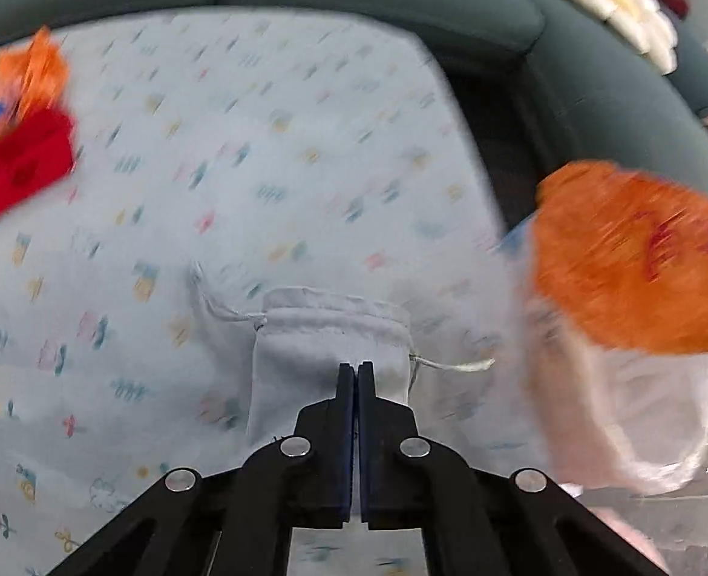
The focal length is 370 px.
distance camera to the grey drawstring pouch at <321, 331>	14.5 centimeters
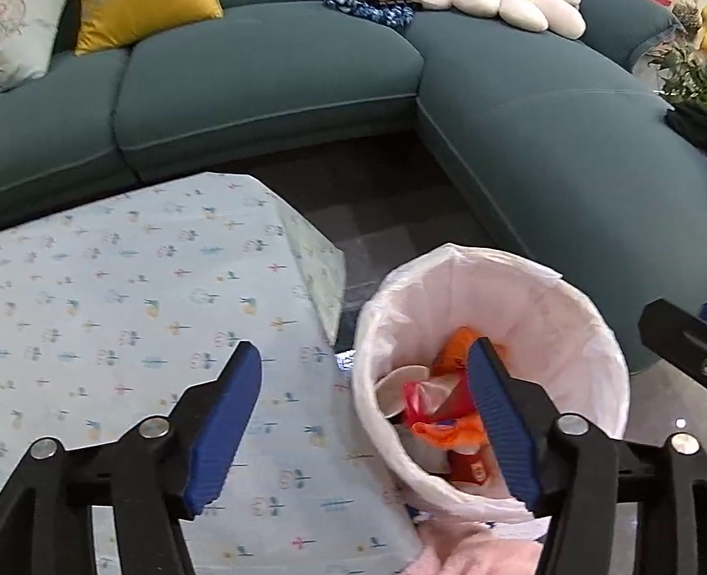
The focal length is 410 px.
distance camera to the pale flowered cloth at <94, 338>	33.4 centimeters
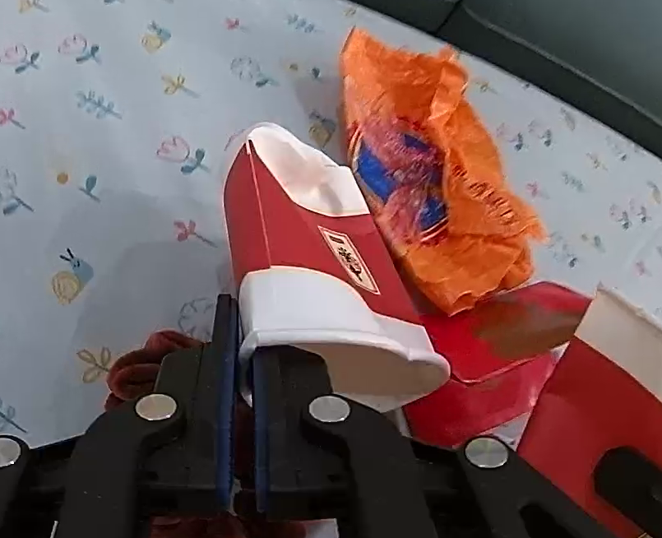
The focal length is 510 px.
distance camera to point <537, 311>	19.1 centimeters
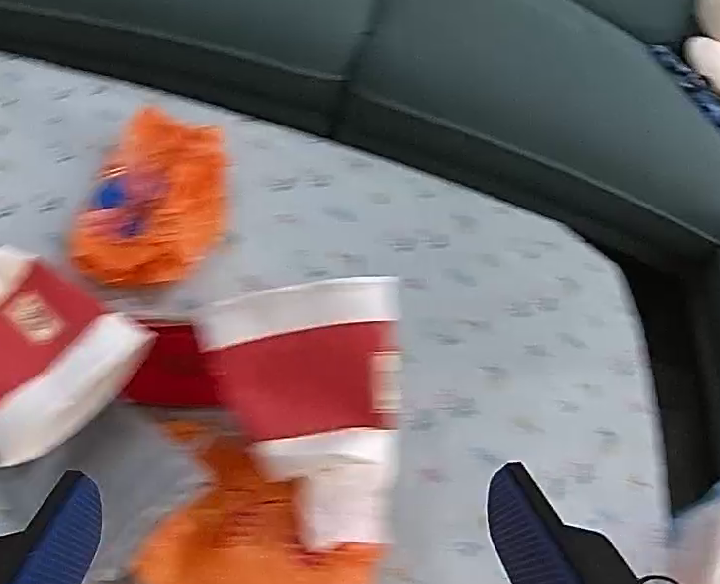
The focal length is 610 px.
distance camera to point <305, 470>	25.1 centimeters
